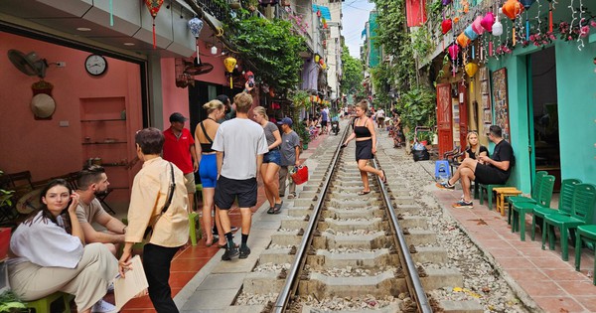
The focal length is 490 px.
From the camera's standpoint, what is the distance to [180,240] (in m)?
3.79

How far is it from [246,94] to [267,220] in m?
3.01

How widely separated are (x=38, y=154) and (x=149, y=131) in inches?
269

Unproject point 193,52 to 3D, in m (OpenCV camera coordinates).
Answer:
(-2.09, -2.08, 9.84)

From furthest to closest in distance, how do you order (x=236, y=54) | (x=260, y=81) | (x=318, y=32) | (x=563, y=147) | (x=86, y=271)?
1. (x=318, y=32)
2. (x=260, y=81)
3. (x=236, y=54)
4. (x=563, y=147)
5. (x=86, y=271)

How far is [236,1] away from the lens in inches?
537

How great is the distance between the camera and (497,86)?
10.1 metres

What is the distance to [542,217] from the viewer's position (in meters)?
5.95

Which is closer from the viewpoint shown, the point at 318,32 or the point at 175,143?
the point at 175,143

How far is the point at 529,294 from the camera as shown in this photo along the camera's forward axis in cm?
452

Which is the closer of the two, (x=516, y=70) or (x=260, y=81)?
(x=516, y=70)

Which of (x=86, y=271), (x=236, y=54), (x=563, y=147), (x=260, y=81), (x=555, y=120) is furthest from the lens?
(x=260, y=81)

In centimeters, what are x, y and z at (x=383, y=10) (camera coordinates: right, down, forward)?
(410, -696, 2356)

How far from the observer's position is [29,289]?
3.70 m

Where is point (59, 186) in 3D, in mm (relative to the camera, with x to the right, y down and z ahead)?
(-1891, 236, 3912)

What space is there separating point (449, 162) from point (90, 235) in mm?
9421

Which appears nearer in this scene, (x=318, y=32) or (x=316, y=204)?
(x=316, y=204)

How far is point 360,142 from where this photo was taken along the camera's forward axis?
9.57 meters

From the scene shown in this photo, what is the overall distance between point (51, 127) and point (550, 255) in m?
8.93

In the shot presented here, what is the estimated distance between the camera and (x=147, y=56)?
9.14 m

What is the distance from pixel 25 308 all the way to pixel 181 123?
396 cm

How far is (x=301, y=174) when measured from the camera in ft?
32.5

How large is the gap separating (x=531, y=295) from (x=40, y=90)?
8.74m
